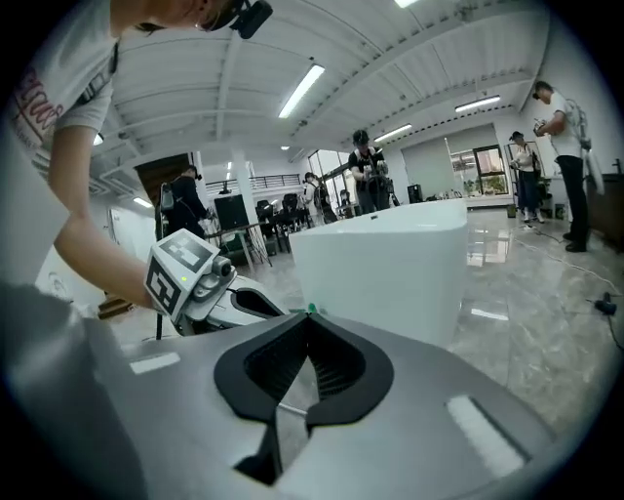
Find the depth of pixel (341, 138). [m] Digits only.
Answer: 3.86
how much farther is pixel (281, 217) compared to pixel (241, 301)
[m] Digits only.
Answer: 2.98
I'd like the distance from the camera to pixel (253, 238). [m] Digits only.
Answer: 2.89
Which sits in front relative to the camera, pixel (292, 228) or pixel (314, 218)?
Answer: pixel (314, 218)
Depth reading at pixel (402, 276) (m)? Digits only.
Answer: 0.37
